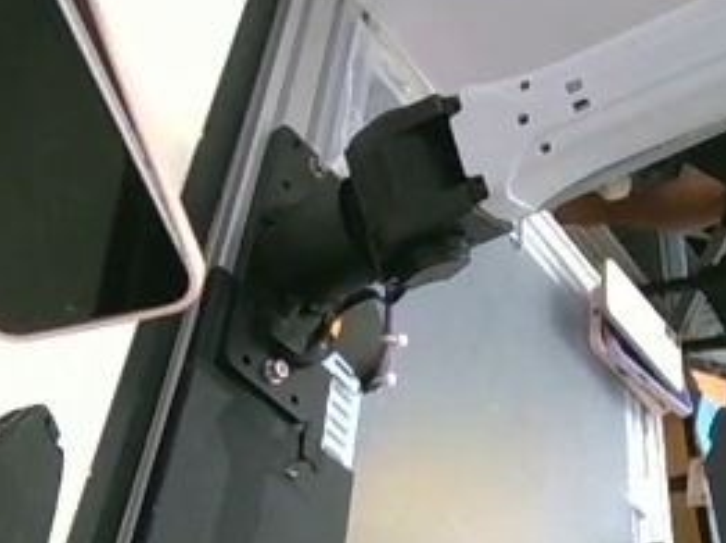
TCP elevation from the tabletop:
28.2 cm
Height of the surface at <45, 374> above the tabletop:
0.0 cm
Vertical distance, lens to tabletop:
36.1 cm
